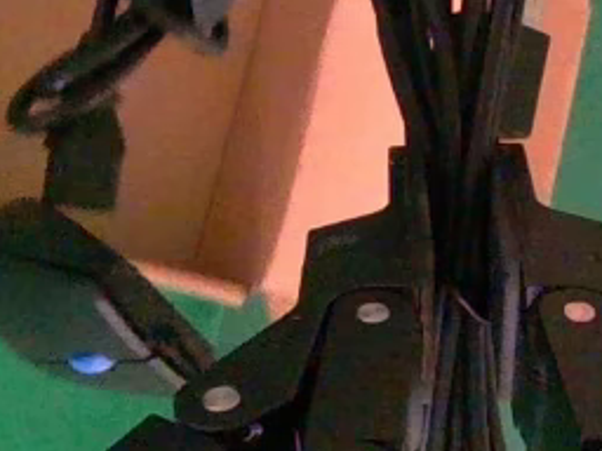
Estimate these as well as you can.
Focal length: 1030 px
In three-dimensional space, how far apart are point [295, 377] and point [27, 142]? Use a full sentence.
Taking depth into account, point [295, 377] and point [27, 142] are 36.2 centimeters apart.
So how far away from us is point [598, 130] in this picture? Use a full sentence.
Seen from the camera, point [598, 130] lies at a depth of 150.0 centimeters.
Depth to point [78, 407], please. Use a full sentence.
Looking through the camera, point [78, 407] is about 46.7 centimeters away.
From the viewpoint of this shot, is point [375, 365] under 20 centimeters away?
Yes.
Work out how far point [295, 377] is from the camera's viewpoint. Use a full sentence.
From the lens, point [295, 377] is about 10.8 centimeters away.
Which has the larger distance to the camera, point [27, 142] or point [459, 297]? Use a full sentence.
Of the two, point [27, 142] and point [459, 297], the farther is point [27, 142].
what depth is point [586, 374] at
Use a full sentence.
The camera sees point [586, 374] at a depth of 10.0 centimeters.
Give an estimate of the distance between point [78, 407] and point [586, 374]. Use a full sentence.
Measured point to point, point [78, 407] and point [586, 374] are 39.3 centimeters apart.
